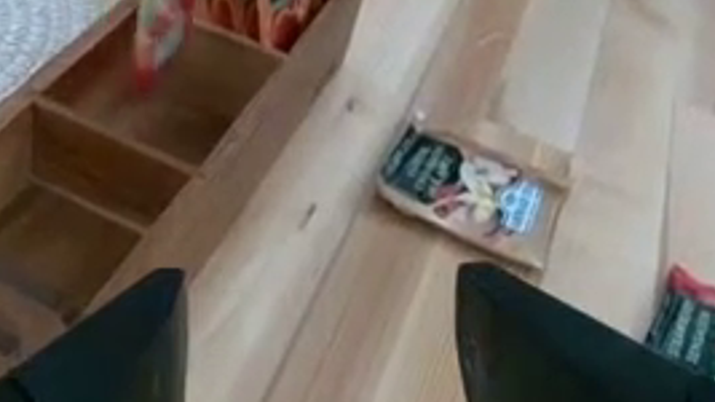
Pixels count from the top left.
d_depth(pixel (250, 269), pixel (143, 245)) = 7.0cm
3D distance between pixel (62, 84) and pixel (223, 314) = 10.2cm
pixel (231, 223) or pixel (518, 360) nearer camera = Pixel (518, 360)
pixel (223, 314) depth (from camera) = 30.7cm
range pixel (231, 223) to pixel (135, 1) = 10.0cm
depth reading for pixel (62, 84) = 30.7cm
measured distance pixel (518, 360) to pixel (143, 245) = 18.4cm
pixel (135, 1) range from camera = 34.5cm
